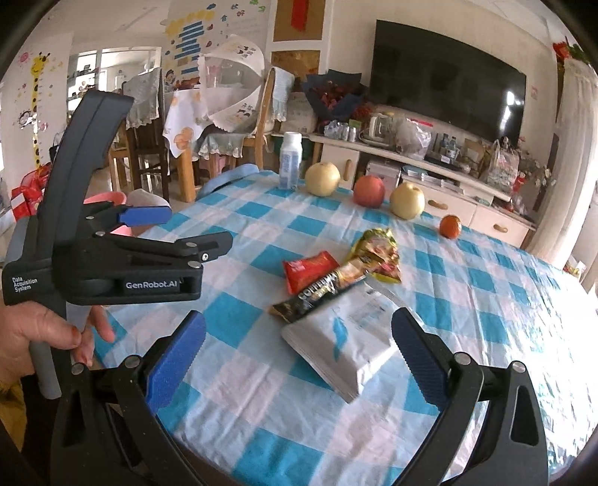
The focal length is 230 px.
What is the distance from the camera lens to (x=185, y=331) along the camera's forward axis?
0.09 meters

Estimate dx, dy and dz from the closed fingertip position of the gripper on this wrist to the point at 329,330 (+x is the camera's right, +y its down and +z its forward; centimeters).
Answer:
(2.5, 3.9, 7.2)

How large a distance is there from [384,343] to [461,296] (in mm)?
185

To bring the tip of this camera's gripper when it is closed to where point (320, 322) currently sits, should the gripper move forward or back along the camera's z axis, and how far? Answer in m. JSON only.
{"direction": "forward", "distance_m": 0.079}

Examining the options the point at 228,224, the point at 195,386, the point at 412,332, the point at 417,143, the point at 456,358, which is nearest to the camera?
the point at 456,358

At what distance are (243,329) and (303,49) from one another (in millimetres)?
1932

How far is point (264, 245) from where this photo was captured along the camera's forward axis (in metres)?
0.34

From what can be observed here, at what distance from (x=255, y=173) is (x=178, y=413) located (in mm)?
607

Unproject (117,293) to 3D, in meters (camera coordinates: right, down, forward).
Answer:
(-0.086, 0.022, 0.081)

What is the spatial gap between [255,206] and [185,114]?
1.15m

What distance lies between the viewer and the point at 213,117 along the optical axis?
114.4 centimetres

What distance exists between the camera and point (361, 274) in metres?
0.28

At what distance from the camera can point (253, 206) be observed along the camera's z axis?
445 mm

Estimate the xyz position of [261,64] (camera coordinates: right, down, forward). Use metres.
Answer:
(-0.248, -1.134, 1.083)

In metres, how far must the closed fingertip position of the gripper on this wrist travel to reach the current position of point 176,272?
0.07

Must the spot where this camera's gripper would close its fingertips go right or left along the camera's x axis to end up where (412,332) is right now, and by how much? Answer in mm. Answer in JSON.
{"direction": "right", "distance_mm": 47}

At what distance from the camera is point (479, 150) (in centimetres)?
115.3

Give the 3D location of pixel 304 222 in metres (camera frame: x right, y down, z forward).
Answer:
(0.005, -0.045, 0.411)

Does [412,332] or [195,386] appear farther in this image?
[195,386]

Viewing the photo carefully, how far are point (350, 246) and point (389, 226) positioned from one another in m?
0.12

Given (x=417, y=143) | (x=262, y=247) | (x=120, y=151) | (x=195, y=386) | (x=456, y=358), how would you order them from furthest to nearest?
(x=120, y=151)
(x=417, y=143)
(x=262, y=247)
(x=195, y=386)
(x=456, y=358)

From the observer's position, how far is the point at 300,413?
15.4 centimetres

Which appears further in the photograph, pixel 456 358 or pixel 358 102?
pixel 358 102

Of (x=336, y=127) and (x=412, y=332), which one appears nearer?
(x=412, y=332)

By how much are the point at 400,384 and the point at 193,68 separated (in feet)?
9.01

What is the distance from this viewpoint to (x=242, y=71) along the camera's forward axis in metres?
1.12

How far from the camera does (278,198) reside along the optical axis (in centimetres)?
48.7
